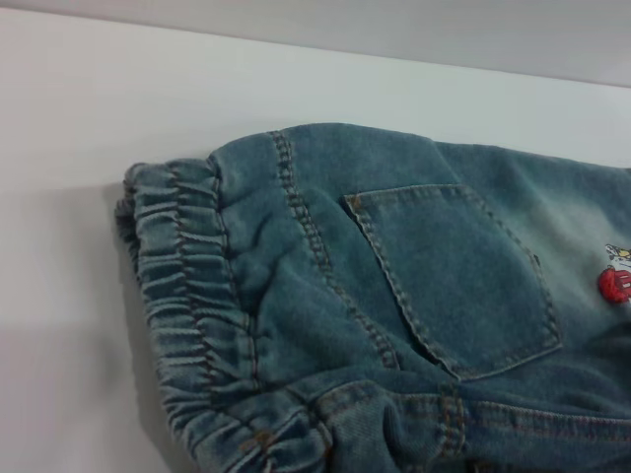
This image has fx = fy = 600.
### Which one is deeper in the image, the spot at pixel x=517, y=156 or the gathered elastic waistband at x=188, y=297?
The spot at pixel x=517, y=156 is the farther one.

### How far off is the spot at pixel x=59, y=158 from the gathered elastic waistband at x=188, y=297?
Just about 3.5 inches.

### What's the range from the camera to the spot at pixel x=372, y=232?
Estimated at 13.7 inches.

### i need the depth for the spot at pixel x=351, y=236
Close to 13.3 inches.

### Depth of the spot at pixel x=59, y=158 from the viewer?
It's roughly 10.9 inches from the lens.

